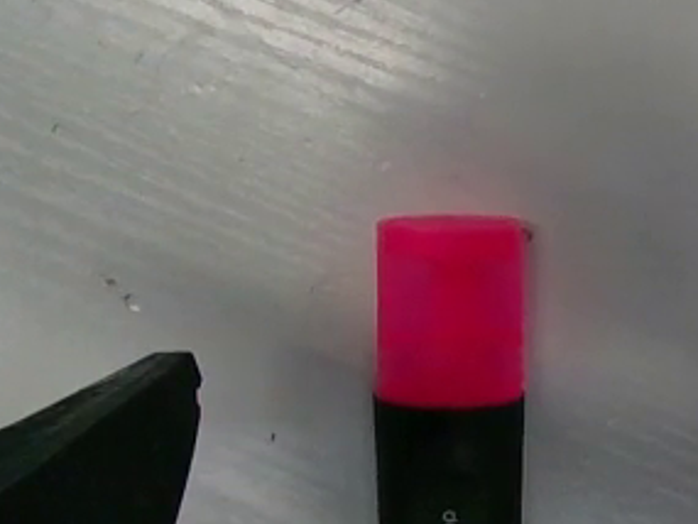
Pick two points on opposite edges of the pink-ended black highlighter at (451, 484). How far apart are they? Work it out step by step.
Actual size ≈ 2.6 cm
Edge pixels: (379, 483), (521, 485)
Apparent size = sqrt((521 - 379)^2 + (485 - 483)^2) = 142 px
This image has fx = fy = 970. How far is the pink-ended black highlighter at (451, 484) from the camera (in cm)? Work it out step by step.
Distance from the camera = focal length * actual size / apparent size = 970 * 2.6 / 142 = 17.8 cm
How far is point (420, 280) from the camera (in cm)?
16.7
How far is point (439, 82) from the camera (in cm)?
17.7
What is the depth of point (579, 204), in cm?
18.2
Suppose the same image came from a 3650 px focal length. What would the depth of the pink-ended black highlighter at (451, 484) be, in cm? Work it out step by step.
Distance from the camera = focal length * actual size / apparent size = 3650 * 2.6 / 142 = 66.8 cm
